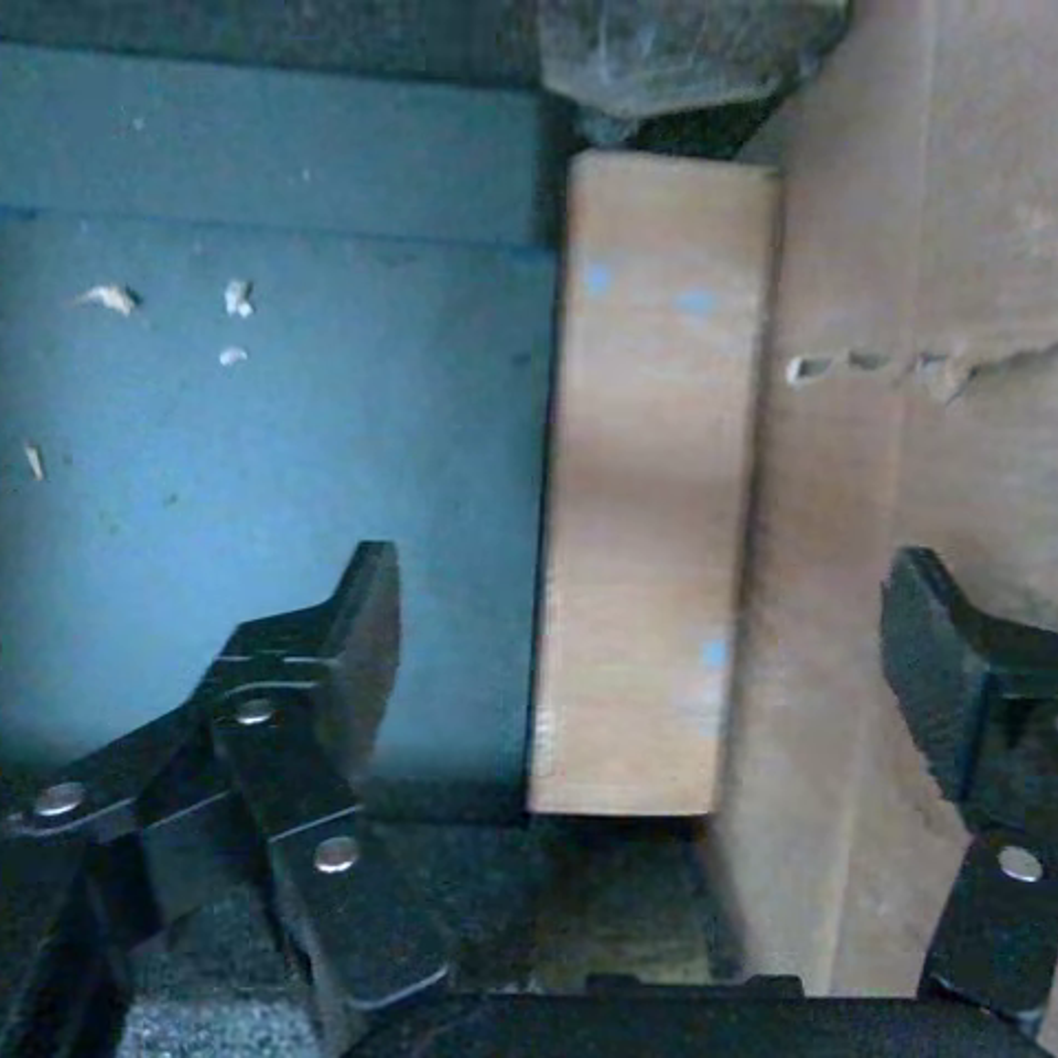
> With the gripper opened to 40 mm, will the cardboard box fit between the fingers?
no
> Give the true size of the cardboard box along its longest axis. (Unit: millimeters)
~176 mm
